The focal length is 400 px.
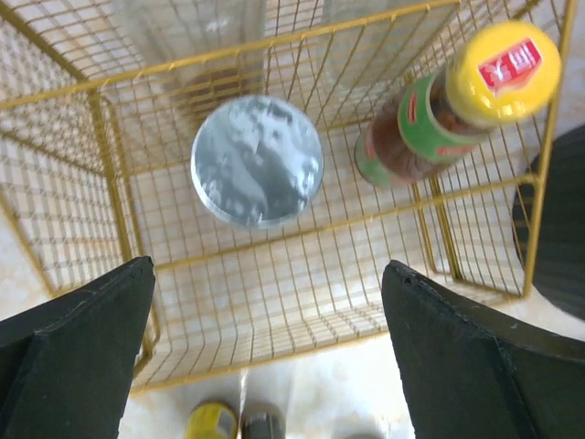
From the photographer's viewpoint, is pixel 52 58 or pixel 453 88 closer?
pixel 453 88

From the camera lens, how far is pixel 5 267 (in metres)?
0.330

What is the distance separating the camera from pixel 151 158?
1.119 ft

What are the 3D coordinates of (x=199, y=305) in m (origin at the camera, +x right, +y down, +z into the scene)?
(-0.082, 0.076, 0.344)

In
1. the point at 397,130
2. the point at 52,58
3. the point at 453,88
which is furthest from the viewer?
the point at 52,58

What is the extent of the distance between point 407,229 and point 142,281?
272 mm

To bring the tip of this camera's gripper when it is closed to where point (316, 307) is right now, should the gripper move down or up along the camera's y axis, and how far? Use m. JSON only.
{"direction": "down", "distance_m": 0.059}

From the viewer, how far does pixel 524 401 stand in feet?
0.229

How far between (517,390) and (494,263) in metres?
0.328

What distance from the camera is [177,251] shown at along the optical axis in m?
0.343

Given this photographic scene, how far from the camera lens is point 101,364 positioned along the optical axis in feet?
0.336

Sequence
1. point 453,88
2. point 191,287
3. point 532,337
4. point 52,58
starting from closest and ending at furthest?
1. point 532,337
2. point 453,88
3. point 52,58
4. point 191,287

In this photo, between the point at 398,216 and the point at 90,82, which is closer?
the point at 90,82

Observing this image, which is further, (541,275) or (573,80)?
(573,80)

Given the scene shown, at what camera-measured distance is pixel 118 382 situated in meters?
0.114

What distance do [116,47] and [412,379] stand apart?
13.98 inches

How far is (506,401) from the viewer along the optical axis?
0.244ft

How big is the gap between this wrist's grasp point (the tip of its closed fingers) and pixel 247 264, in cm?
20.2

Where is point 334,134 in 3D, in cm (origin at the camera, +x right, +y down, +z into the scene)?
(3.6, -7.5, 35.4)

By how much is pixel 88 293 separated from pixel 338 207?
270 mm

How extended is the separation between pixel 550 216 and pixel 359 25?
247 mm

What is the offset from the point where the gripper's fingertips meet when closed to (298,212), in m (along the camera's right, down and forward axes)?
(0.013, -0.022, 0.019)

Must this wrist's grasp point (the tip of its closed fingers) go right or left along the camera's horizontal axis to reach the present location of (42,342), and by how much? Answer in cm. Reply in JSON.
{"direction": "left", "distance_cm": 3.9}

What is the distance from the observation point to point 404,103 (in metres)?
0.189

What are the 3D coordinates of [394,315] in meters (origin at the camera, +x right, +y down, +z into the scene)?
(0.034, 0.033, 0.137)

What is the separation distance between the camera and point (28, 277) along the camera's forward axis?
332 millimetres
